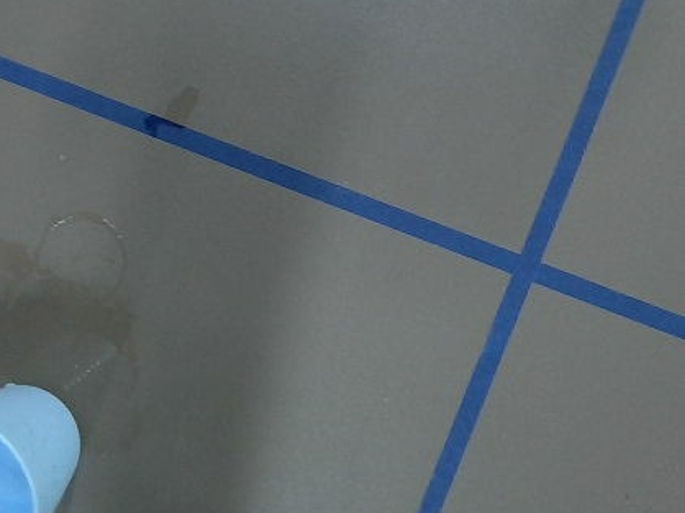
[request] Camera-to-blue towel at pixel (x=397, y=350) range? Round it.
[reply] No blue towel in view, so I can't say.
[request] Depth to the wet stain at pixel (x=7, y=276), please. Round it.
[reply] In camera coordinates, the wet stain at pixel (x=7, y=276) has a depth of 36 cm.
